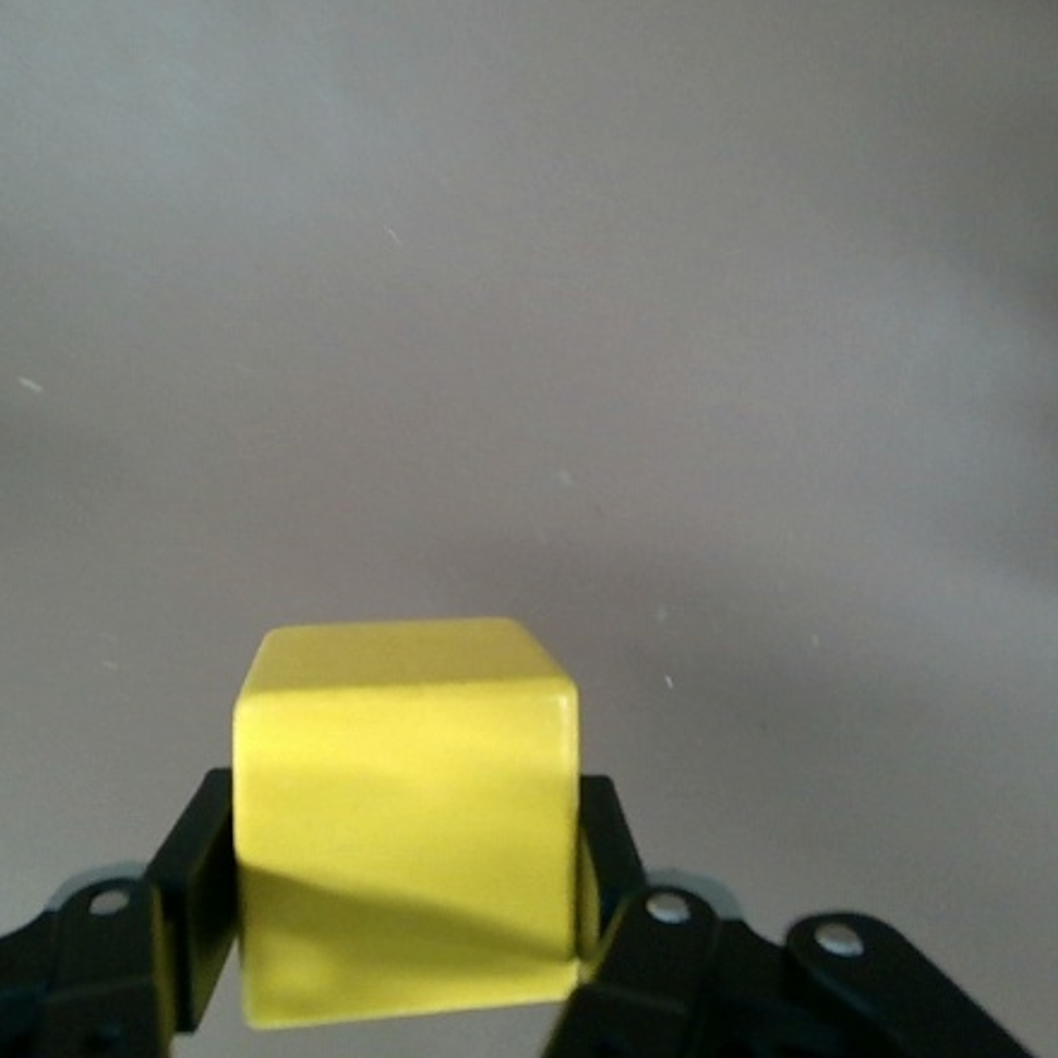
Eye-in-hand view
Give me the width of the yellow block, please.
0.050 metres

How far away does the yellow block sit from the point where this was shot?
0.135 metres

